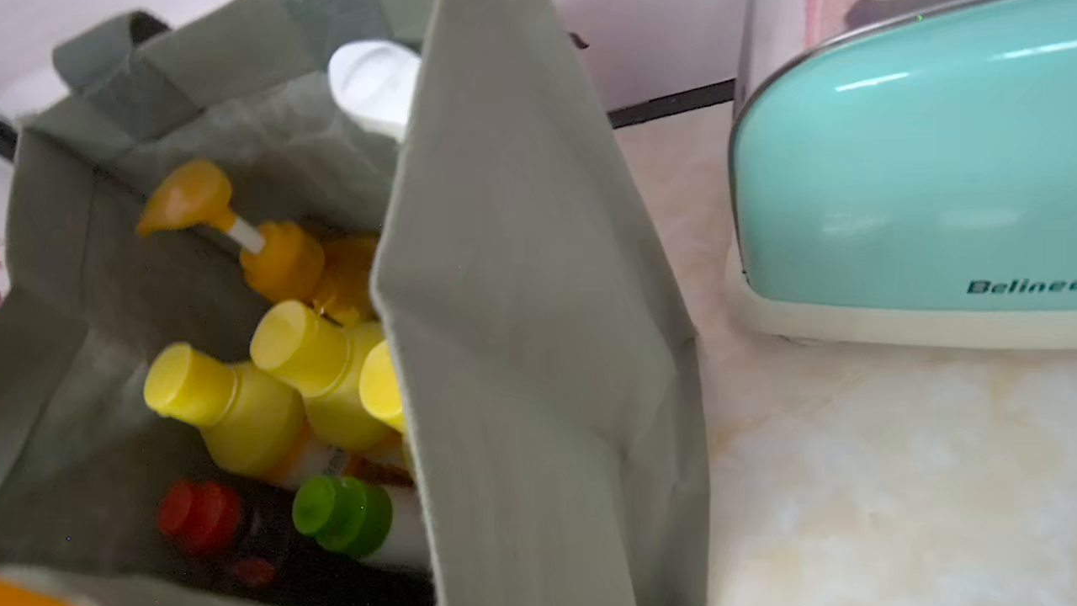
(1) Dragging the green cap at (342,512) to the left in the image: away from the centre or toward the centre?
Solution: away from the centre
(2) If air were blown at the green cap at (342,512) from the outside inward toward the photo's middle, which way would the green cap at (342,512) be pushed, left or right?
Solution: right
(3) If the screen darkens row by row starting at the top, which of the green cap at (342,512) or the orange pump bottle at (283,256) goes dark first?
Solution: the orange pump bottle
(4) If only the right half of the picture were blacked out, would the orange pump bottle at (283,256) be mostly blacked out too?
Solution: no
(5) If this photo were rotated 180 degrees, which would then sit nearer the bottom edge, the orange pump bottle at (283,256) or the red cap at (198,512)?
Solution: the orange pump bottle
